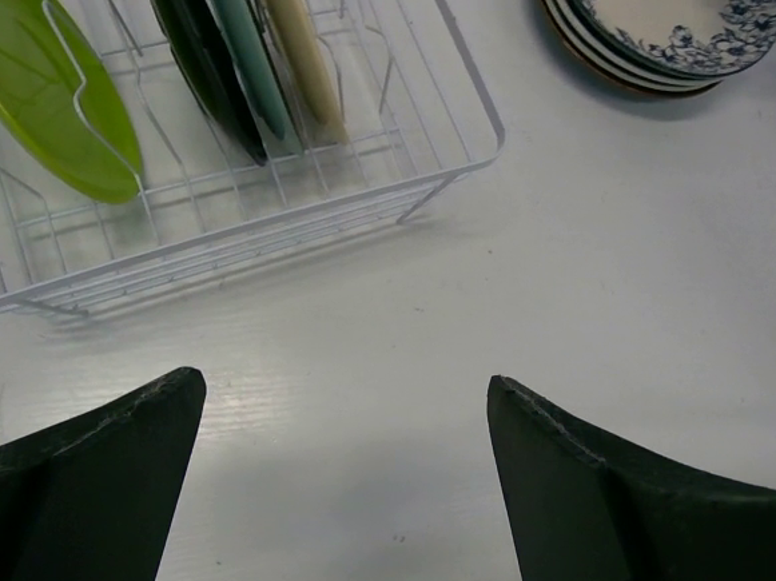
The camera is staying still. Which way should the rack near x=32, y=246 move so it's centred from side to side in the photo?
Right
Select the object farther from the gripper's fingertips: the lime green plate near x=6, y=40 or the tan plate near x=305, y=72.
The lime green plate
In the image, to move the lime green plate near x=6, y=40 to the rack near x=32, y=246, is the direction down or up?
Down
